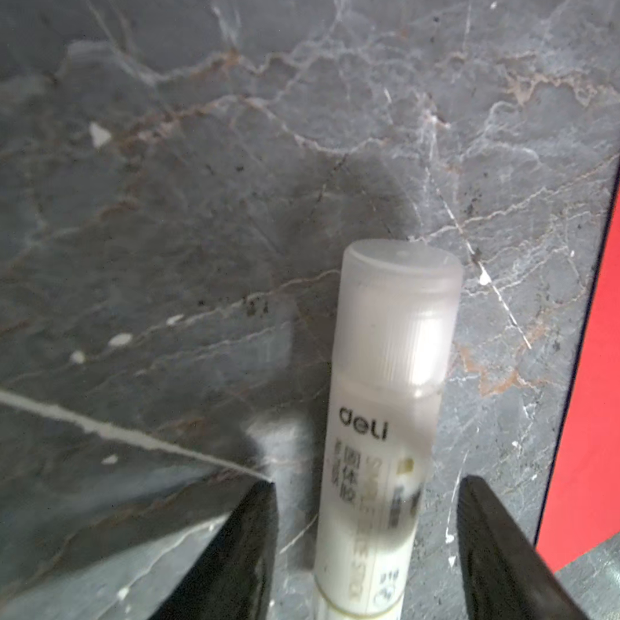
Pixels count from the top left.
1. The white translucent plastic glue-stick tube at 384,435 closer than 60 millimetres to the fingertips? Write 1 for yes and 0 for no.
1
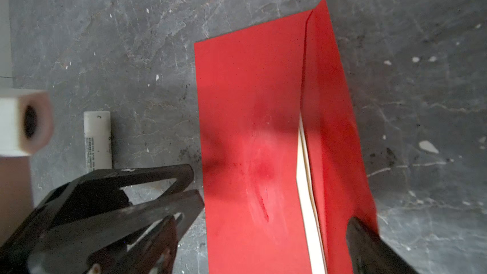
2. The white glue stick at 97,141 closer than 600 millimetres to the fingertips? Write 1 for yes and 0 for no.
1
